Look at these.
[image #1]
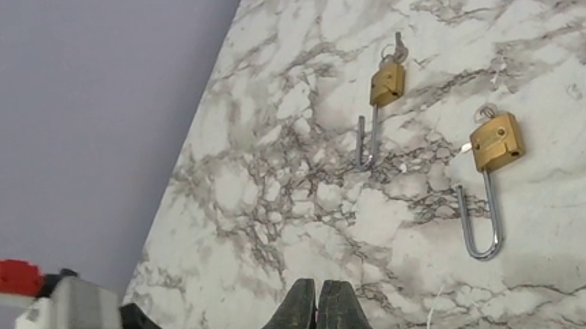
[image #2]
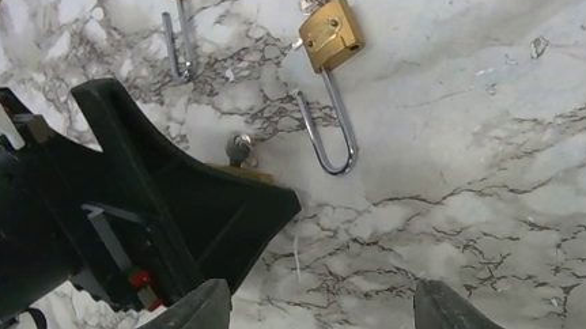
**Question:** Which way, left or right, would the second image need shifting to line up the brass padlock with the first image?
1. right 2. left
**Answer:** 1.

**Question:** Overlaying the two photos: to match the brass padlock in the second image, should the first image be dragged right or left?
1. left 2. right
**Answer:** 1.

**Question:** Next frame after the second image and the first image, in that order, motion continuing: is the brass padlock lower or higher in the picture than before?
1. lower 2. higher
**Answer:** 1.

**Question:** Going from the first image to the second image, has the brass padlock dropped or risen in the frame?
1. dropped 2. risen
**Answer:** 2.

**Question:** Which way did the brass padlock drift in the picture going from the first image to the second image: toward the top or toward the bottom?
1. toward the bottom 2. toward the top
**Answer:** 2.

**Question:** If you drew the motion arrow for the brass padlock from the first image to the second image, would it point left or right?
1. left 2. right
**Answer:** 1.

